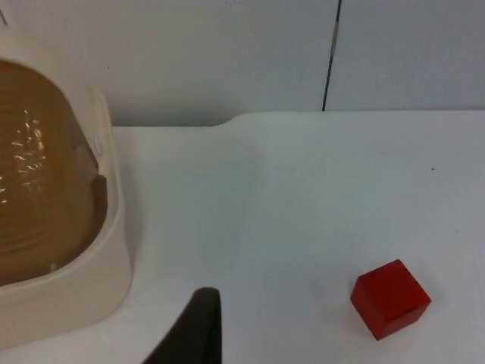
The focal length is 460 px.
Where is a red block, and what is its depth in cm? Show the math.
Location: (389, 298)
Endpoints: (361, 316), (416, 280)
Apparent span = √((416 - 361)² + (316 - 280)²) = 66 px
Physical span ≈ 6.6 cm
Depth = focal length · physical span / apparent span = 460 · 6.6 / 66 = 46.0 cm
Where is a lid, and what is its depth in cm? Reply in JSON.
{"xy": [37, 174], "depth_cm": 35.6}
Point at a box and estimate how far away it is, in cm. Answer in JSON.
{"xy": [68, 289], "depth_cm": 39.6}
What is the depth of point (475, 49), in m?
0.598
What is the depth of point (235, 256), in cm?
52.9
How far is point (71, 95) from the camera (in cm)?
42.5
